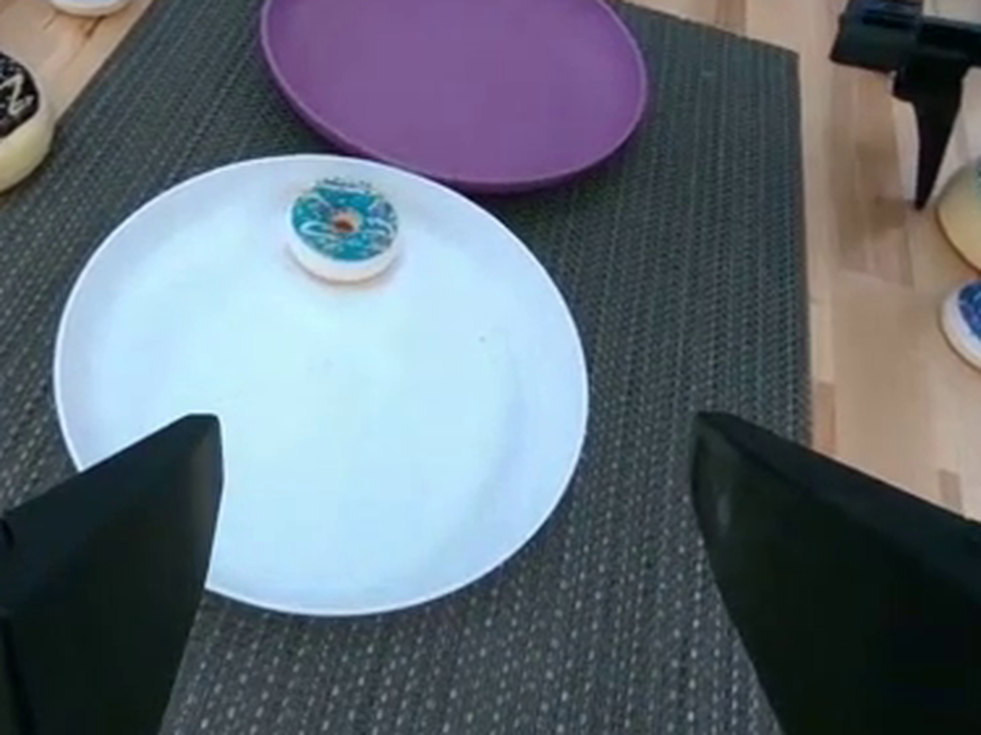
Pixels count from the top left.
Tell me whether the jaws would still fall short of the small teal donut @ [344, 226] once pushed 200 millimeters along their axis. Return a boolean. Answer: True
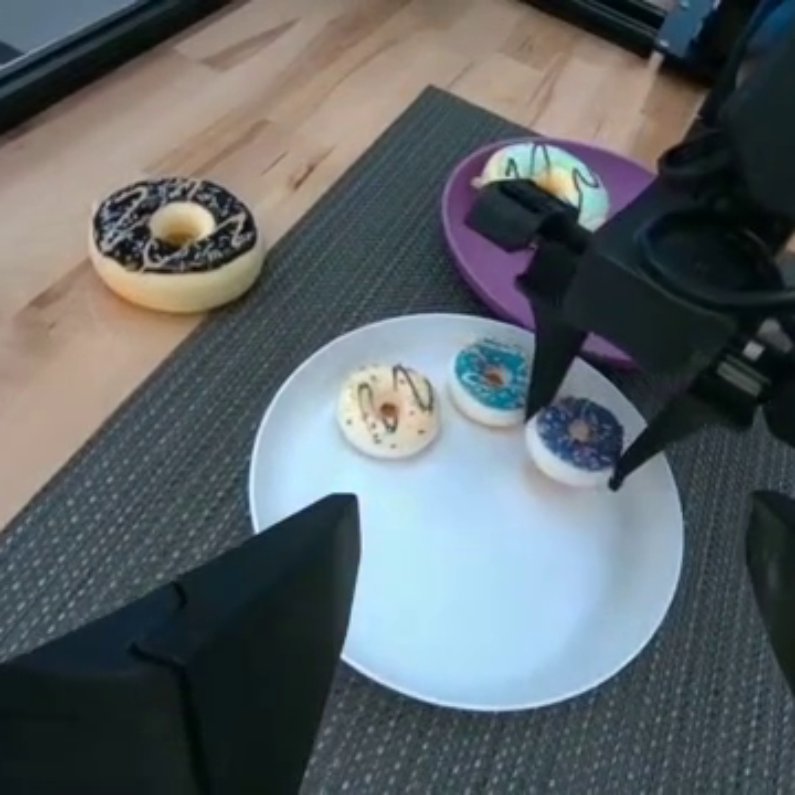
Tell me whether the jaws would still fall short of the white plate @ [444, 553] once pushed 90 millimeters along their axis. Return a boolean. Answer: True
